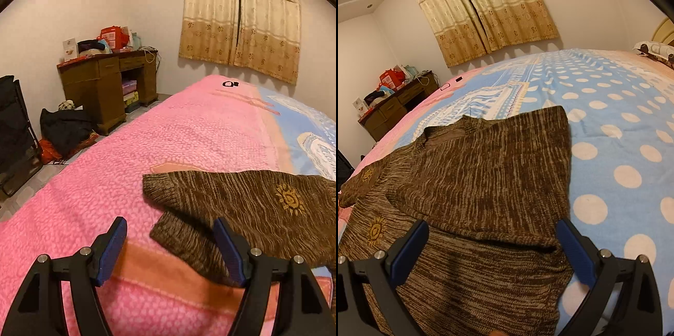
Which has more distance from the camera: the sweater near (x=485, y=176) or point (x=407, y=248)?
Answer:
sweater near (x=485, y=176)
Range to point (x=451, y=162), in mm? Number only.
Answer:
201
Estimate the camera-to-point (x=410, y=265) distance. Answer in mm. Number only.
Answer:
64
